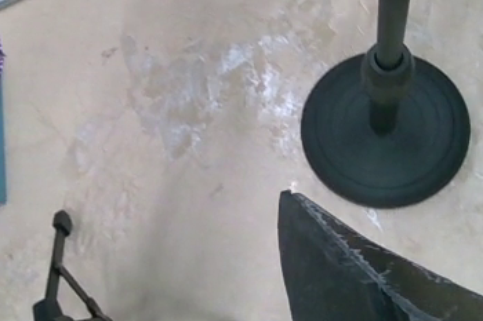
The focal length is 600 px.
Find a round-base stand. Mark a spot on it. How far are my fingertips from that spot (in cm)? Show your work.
Where the fingertips would meet: at (134, 204), depth ~ 14.8 cm
Round-base stand: at (387, 170), depth ~ 39.4 cm
Forward = object depth - fingertip depth = 39.4 - 14.8 = 24.6 cm
Right of the fingertips ~ 15.5 cm
Down from the fingertips ~ 1.8 cm
Distance = sqrt(forward**2 + right**2 + down**2) = sqrt(24.6**2 + 15.5**2 + 1.8**2) = 29.1 cm
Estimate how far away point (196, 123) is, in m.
0.459
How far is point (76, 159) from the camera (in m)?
0.482
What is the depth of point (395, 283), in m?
0.088
